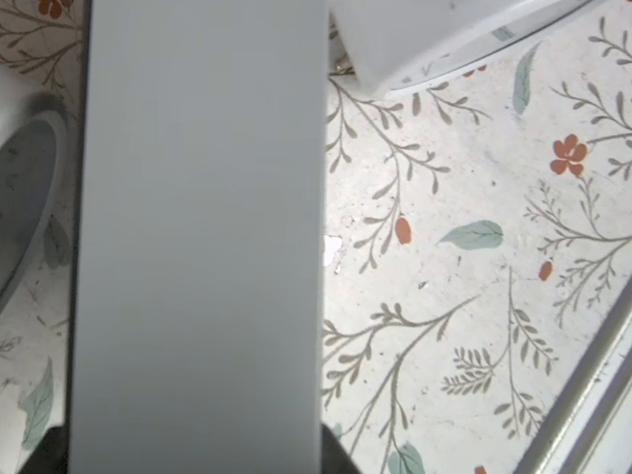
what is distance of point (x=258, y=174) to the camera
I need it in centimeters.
7.0 cm from the camera.
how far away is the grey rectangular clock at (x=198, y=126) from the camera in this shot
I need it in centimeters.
Maybe 6.8 cm.
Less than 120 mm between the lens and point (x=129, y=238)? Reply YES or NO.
YES.
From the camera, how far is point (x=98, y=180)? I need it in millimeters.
66 mm or so.
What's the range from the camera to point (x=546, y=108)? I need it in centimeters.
About 23.5 cm.
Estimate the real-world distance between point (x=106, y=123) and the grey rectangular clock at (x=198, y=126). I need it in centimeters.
Approximately 1.4 cm.
